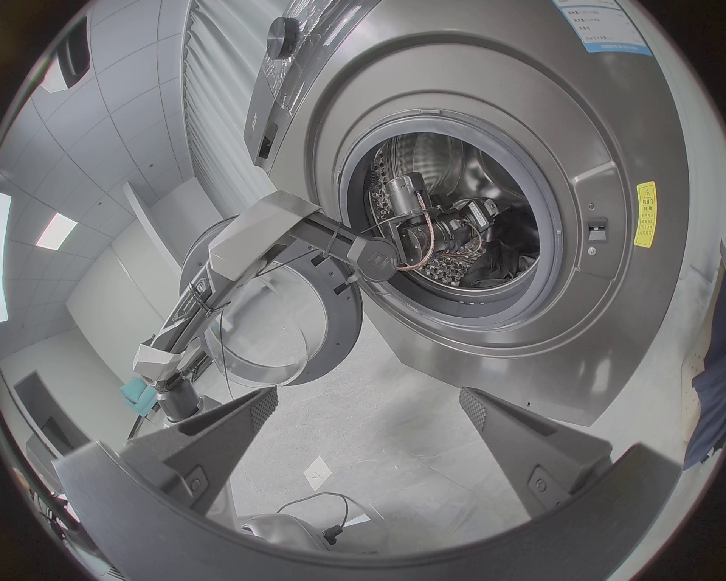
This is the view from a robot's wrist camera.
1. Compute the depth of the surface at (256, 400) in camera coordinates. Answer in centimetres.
Somewhere near 8 cm.
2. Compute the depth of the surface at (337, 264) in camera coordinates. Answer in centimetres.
Somewhere near 40 cm.
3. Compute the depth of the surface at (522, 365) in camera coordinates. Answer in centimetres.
Somewhere near 26 cm.
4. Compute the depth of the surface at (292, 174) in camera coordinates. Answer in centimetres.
Somewhere near 33 cm.
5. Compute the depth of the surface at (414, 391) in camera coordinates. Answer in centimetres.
Somewhere near 59 cm.
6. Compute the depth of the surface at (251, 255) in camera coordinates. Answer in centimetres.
Somewhere near 22 cm.
